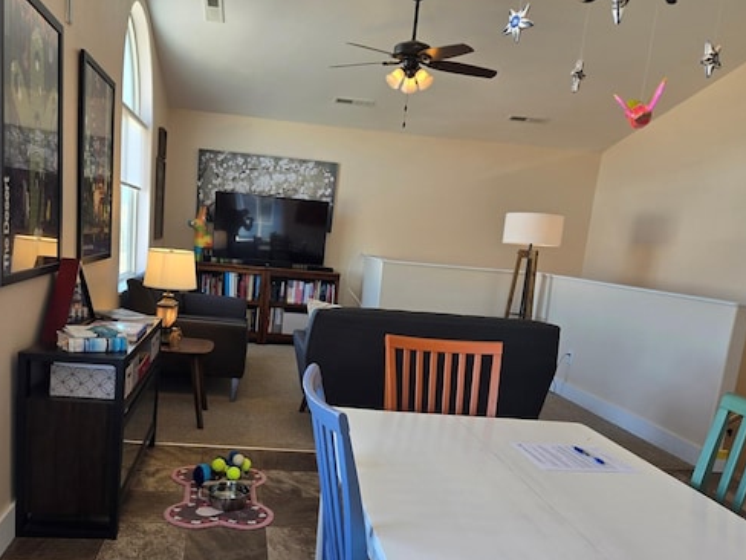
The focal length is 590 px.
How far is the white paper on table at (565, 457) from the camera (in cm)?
160.1
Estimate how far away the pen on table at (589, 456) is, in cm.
165.1
